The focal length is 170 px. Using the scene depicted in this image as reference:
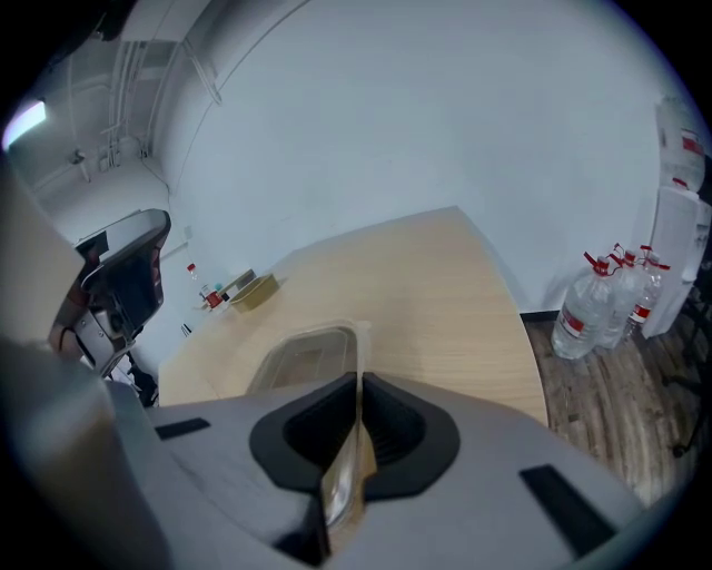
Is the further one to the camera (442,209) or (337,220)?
(337,220)

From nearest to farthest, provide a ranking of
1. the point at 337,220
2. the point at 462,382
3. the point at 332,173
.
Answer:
the point at 462,382, the point at 332,173, the point at 337,220

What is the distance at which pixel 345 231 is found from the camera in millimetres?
898

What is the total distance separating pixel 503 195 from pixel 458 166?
22.4cm

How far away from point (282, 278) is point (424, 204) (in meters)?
0.679

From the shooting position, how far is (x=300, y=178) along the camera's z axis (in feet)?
2.635

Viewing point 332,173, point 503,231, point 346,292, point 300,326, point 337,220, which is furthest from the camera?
point 337,220

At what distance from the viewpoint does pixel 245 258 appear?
55.37 inches

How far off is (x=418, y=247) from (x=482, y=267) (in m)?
0.176

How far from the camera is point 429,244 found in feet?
1.268

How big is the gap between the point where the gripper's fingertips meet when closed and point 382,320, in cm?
13.4

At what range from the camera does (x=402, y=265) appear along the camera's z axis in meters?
0.349

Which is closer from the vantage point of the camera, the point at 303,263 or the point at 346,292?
the point at 346,292

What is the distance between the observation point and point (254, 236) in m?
1.195

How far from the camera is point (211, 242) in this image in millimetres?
1502

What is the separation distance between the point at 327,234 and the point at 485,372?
38.16 inches

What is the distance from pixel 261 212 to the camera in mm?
1030

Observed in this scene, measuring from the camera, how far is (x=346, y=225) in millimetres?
879

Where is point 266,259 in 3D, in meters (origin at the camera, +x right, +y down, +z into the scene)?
(-0.780, -0.247, 1.296)

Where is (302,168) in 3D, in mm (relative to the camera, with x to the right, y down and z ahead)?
(-309, -649, 766)

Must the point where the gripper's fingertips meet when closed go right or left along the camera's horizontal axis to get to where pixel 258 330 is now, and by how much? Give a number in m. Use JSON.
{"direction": "left", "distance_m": 0.221}

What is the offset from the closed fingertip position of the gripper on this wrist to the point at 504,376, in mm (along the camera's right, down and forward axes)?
(134, 24, 4)

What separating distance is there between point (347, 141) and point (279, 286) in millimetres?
701

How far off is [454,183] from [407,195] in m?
0.208

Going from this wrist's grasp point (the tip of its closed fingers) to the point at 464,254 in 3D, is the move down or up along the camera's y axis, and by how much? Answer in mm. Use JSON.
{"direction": "up", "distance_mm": 122}

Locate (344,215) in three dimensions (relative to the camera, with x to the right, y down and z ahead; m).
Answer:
(-0.081, -0.394, 0.852)

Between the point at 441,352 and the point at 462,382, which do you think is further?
the point at 441,352
